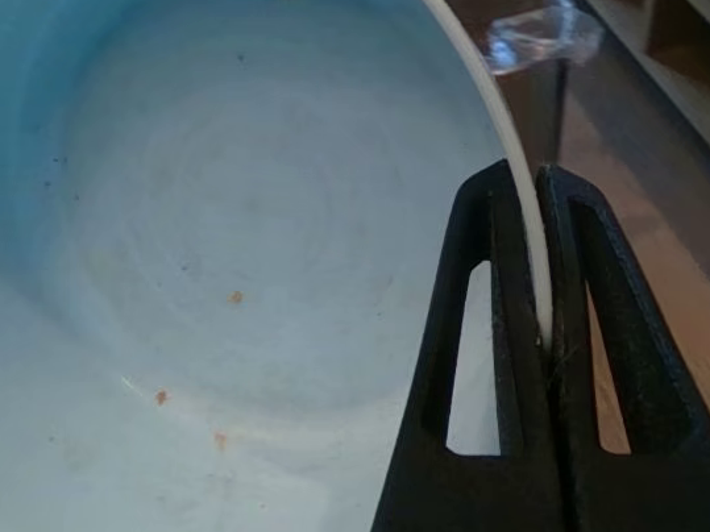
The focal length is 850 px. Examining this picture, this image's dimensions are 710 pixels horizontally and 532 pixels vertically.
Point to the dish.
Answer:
(115, 231)

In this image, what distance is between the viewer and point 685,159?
1088 millimetres

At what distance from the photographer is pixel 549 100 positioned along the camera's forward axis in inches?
32.76

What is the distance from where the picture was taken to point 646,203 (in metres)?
1.046

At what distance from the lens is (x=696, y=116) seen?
964 millimetres

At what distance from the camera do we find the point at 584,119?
3.812 feet
